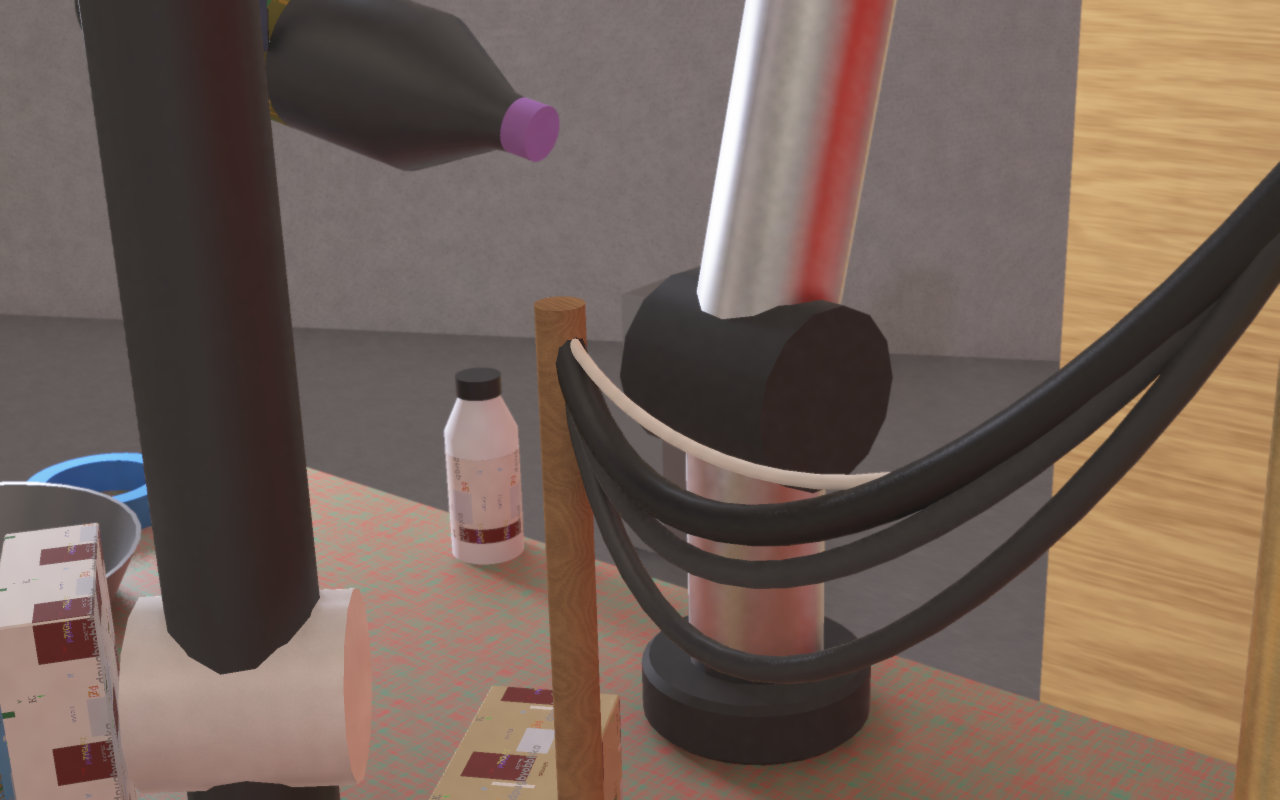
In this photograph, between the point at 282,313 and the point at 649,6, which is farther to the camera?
the point at 649,6

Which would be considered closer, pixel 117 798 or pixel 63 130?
pixel 117 798

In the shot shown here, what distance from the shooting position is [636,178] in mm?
4430

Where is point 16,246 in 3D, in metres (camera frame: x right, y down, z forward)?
(-1.799, -0.443, 4.908)

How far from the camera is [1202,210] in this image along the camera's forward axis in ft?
6.655

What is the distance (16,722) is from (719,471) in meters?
0.359

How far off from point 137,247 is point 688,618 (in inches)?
18.01

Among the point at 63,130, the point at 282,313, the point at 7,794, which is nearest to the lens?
the point at 282,313

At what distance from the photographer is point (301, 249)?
185.46 inches

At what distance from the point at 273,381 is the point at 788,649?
364mm

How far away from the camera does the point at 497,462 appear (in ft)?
3.632

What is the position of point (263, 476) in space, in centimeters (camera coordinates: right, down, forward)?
(-14.1, 2.9, 63.9)

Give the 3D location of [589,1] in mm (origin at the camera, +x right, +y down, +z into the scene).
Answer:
(-128, -1008, 4302)

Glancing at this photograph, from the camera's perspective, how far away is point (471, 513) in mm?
1117

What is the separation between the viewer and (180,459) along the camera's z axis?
2.066 ft

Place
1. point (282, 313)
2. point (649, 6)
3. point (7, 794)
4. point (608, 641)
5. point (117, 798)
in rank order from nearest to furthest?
1. point (282, 313)
2. point (117, 798)
3. point (7, 794)
4. point (608, 641)
5. point (649, 6)

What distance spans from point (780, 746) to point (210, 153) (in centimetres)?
45.0

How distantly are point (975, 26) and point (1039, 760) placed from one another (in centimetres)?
346.3

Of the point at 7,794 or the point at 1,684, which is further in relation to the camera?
the point at 7,794

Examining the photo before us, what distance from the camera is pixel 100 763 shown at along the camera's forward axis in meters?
0.674

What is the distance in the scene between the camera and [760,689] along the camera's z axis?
2.924 ft

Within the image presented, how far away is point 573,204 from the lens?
14.737 ft

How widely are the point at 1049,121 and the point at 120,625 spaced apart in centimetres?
346.3
